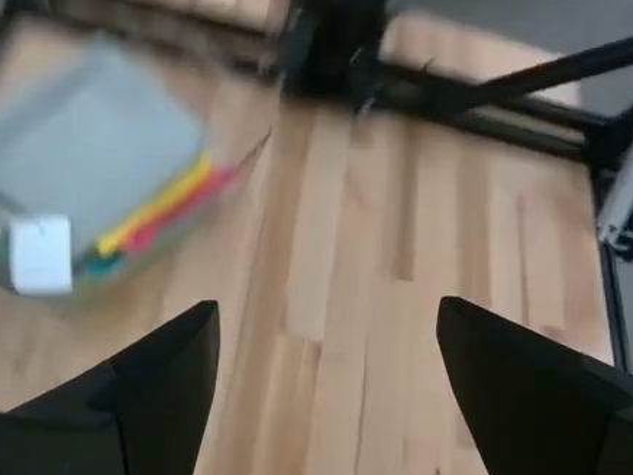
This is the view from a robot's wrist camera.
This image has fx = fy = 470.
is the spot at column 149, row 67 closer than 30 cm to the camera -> no
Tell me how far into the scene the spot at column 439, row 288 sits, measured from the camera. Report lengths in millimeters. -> 505 mm
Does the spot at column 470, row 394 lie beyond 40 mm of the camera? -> yes
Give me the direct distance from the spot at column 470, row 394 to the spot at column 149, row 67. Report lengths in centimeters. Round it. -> 54 cm
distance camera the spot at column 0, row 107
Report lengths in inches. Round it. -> 13 in
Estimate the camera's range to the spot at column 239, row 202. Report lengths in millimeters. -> 489 mm
